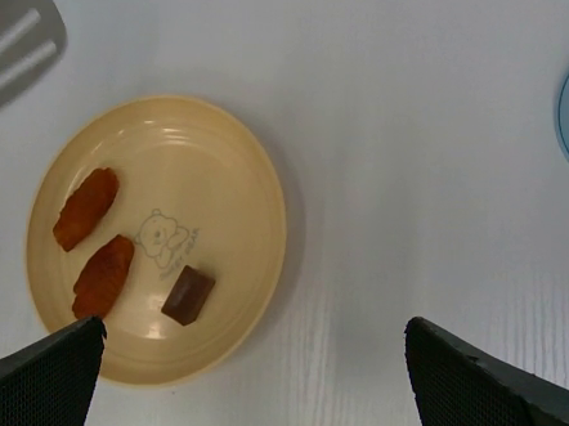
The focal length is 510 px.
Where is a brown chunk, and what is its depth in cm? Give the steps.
Pixel: (89, 203)
Opposite edges: (59, 242), (112, 171)
Apparent span = √((112 − 59)² + (242 − 171)²) = 89 px
Real span ≈ 6.5 cm
Depth = focal length × real span / apparent span = 510 × 6.5 / 89 = 37.2 cm
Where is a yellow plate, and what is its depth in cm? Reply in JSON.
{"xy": [198, 203], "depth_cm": 35.2}
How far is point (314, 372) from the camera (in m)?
0.32
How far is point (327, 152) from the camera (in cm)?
33.3
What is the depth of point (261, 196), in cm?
33.2
